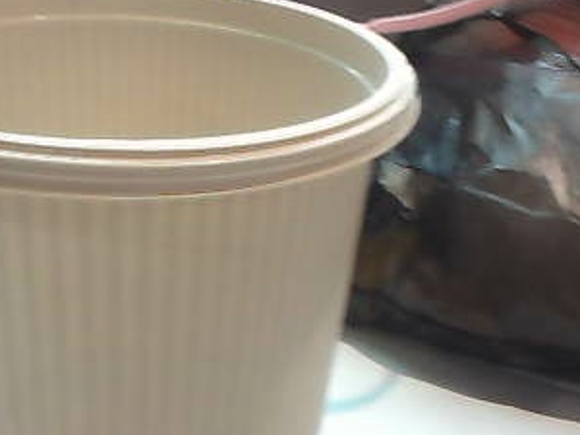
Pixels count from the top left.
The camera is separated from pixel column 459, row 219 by 586 mm.
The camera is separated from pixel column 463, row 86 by 677 mm.
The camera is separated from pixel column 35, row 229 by 292 mm.
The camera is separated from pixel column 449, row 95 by 680 mm.
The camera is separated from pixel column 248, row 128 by 481 mm.
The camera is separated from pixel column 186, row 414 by 343 mm.
